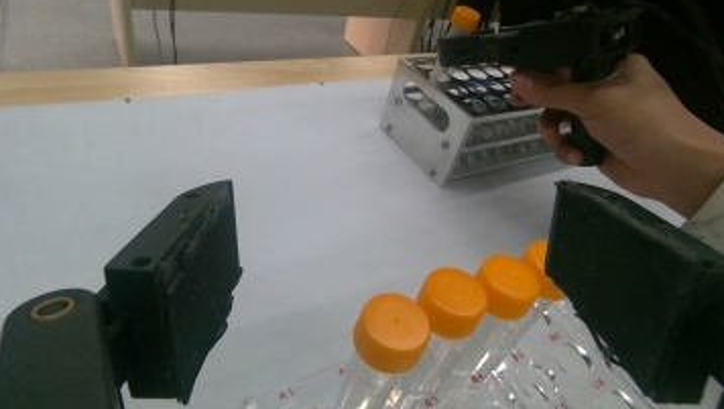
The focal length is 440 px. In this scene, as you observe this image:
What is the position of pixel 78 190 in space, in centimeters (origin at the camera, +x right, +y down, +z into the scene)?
(-19.6, -1.0, 29.7)

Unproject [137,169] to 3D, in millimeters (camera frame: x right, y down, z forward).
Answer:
(-168, -26, 324)

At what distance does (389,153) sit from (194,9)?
1323 millimetres

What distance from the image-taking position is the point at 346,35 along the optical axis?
8.035 feet

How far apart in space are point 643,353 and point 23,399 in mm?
89

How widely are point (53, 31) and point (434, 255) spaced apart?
7.155 feet

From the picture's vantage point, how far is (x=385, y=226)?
0.34m

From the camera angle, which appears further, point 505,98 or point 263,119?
point 263,119

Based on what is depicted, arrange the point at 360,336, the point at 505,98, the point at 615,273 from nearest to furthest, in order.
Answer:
the point at 615,273 → the point at 360,336 → the point at 505,98

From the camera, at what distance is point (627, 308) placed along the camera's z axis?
7.9 cm

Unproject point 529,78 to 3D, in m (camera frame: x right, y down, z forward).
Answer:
(0.118, -0.089, 0.313)

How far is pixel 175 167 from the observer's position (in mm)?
336

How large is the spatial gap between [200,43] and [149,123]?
1.91 meters

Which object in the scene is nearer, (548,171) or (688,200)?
(688,200)

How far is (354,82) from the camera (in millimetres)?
511

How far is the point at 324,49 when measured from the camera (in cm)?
230.7

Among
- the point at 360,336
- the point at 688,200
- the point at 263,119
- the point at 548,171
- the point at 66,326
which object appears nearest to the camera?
the point at 66,326

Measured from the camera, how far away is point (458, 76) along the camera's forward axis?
398mm

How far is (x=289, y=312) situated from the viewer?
26.4 centimetres

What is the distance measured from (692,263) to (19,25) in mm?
2426

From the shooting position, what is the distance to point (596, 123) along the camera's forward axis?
302mm

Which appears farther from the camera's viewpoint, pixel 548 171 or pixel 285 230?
pixel 548 171

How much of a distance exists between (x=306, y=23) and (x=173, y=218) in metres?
2.68
